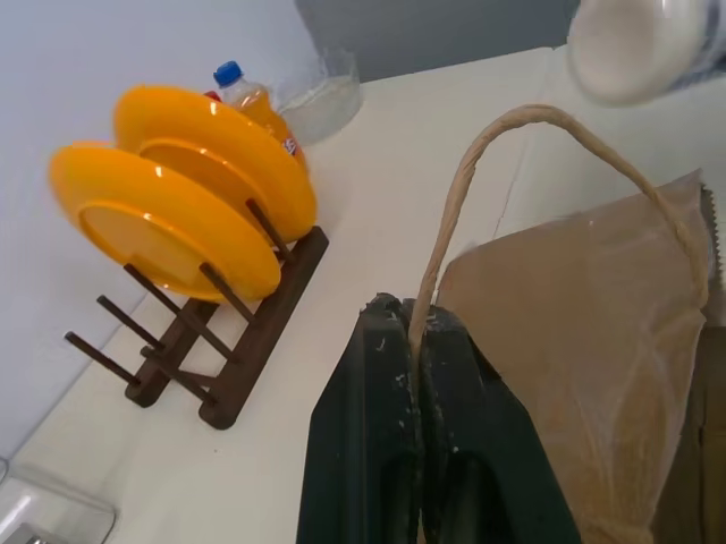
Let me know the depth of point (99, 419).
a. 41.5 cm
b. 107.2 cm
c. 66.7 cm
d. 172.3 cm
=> a.
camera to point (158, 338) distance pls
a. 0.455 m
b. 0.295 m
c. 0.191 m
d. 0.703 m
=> a.
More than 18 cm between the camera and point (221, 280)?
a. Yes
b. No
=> a.
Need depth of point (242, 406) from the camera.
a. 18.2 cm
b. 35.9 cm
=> b.
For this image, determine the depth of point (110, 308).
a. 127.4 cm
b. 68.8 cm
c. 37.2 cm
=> c.
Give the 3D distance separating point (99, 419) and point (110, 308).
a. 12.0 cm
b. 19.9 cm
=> a.
